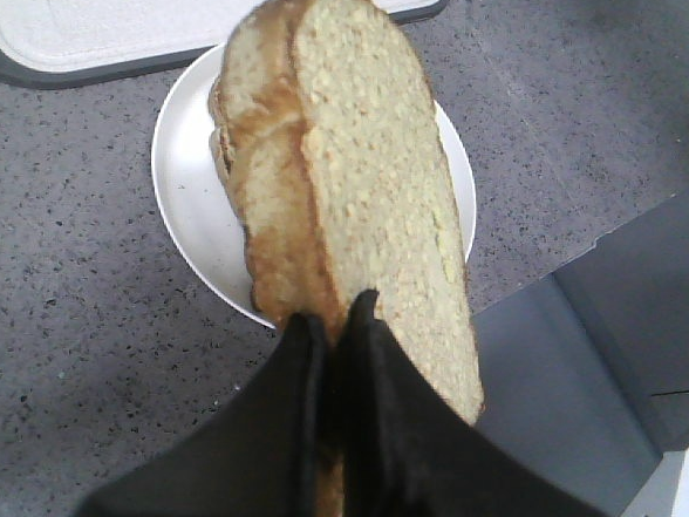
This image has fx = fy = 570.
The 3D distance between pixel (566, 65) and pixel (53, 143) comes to 0.363 m.
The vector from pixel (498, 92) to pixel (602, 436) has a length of 1.138 m.
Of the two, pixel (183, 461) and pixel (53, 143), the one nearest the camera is pixel (183, 461).
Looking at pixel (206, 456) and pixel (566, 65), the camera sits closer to pixel (206, 456).
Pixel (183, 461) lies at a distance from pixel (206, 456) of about 0.003 m.
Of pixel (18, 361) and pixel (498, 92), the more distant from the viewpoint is pixel (498, 92).
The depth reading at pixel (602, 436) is 1.309 m.
